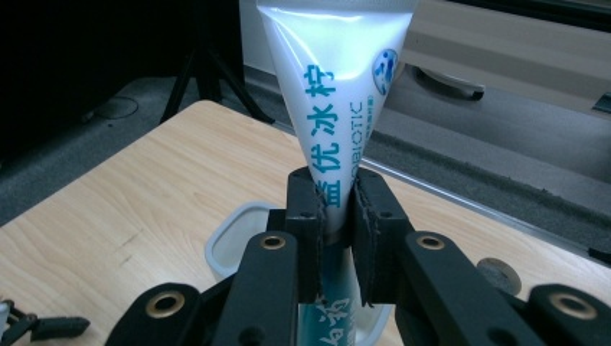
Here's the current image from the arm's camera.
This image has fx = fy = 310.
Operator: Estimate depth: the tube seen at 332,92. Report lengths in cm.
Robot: Approximately 8.0 centimeters.
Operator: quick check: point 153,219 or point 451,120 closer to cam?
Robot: The closer one is point 153,219.
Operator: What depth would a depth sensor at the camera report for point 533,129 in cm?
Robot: Point 533,129 sits about 152.9 centimeters away.
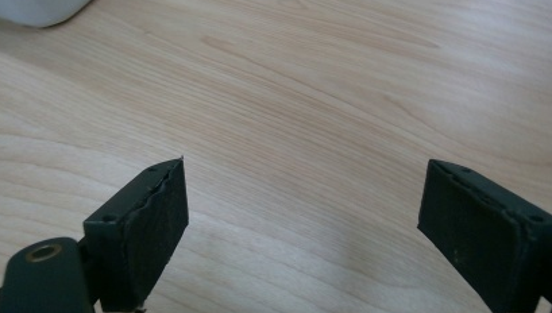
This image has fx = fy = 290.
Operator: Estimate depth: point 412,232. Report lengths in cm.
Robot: Approximately 13.3 centimeters.
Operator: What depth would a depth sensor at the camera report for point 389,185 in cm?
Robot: Point 389,185 sits about 14.4 centimeters away.
